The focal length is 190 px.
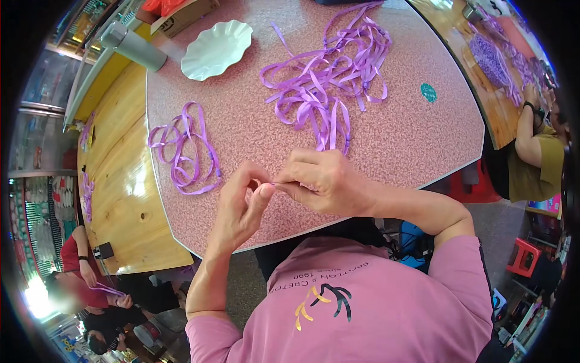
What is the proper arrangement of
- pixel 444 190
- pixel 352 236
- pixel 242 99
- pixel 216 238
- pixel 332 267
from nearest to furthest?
pixel 216 238, pixel 332 267, pixel 242 99, pixel 352 236, pixel 444 190

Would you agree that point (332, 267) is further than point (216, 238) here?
Yes

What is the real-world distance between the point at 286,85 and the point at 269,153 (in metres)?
0.139

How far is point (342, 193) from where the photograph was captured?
20.7 centimetres

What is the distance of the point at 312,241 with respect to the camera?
444 millimetres

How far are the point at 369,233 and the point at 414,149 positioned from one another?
239mm

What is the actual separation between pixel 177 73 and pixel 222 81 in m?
0.170

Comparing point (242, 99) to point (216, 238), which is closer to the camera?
point (216, 238)

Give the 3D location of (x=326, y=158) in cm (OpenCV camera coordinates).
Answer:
(3.9, -3.5, 21.3)

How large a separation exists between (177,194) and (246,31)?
1.347 feet

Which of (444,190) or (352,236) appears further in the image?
(444,190)

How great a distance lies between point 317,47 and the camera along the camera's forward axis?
310mm

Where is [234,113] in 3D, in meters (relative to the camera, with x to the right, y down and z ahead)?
(-0.117, -0.151, 0.341)

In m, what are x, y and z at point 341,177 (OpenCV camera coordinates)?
(0.054, -0.012, 0.202)

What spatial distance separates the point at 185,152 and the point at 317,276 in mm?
365

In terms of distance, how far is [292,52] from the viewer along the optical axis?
31.7cm

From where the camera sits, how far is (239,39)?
316 millimetres

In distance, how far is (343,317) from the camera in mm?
181

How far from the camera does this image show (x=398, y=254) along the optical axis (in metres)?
0.650

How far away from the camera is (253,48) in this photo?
324 mm

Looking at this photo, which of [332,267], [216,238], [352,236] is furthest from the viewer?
[352,236]

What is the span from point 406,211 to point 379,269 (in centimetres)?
9.4

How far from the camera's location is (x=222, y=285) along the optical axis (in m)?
0.291
